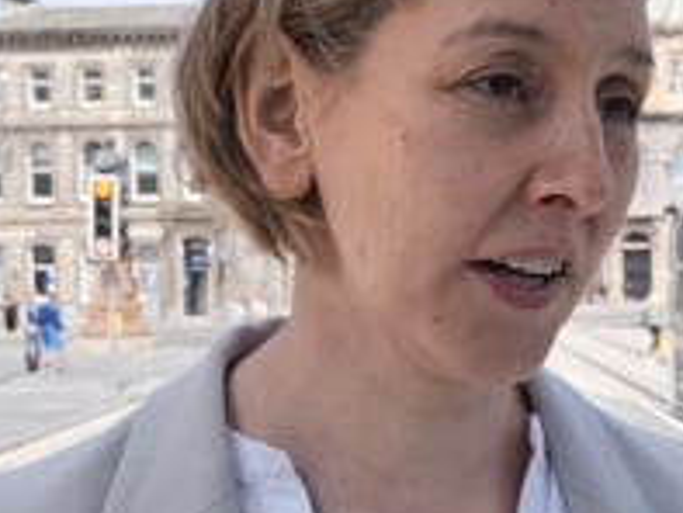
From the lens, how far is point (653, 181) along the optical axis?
108 feet

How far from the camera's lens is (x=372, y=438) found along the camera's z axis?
1.34m

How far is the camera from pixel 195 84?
4.61 feet

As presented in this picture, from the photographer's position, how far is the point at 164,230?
206 feet

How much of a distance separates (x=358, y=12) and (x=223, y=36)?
0.18 meters

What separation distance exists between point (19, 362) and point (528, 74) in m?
35.6

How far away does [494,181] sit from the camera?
1.16 metres

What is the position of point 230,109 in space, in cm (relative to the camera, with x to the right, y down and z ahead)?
(-10, -14, 140)

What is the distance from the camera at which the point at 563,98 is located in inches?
46.1

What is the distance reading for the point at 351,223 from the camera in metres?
1.23

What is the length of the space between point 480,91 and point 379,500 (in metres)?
0.41

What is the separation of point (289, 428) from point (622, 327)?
170ft

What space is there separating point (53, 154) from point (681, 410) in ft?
161

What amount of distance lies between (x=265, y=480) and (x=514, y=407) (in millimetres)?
291

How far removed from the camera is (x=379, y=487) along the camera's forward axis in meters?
1.34

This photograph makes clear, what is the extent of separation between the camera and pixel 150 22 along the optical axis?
2540 inches

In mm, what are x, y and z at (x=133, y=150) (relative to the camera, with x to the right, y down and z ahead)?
(-8936, -4619, 64827)

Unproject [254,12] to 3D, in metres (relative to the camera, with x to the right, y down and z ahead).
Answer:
(-0.07, -0.22, 1.30)
